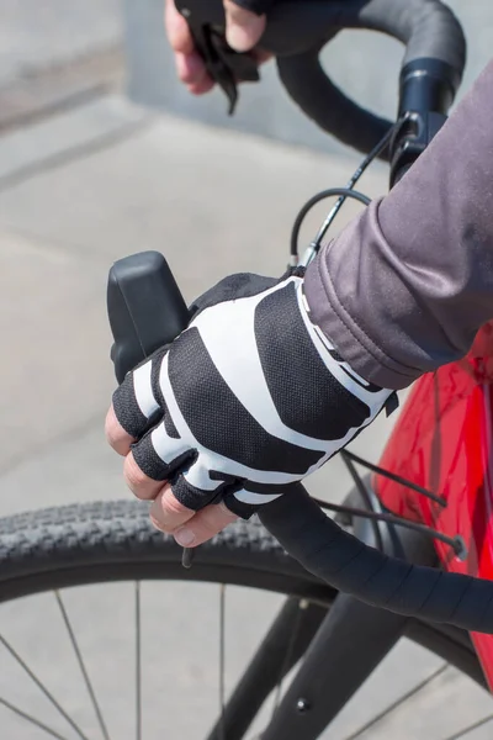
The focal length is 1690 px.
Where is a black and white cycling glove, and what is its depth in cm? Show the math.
Position in the image: (244, 397)
Endpoints: (136, 461), (333, 348)
Size in the image = √((333 − 136)² + (461 − 348)²) = 227 px
True size ≈ 12.5 cm
Distance from the camera = focal length × true size ÷ size in the image = 1690 × 12.5 ÷ 227 = 93.1 cm
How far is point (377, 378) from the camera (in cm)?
92.6
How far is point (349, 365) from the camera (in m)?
0.925
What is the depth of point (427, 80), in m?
1.093
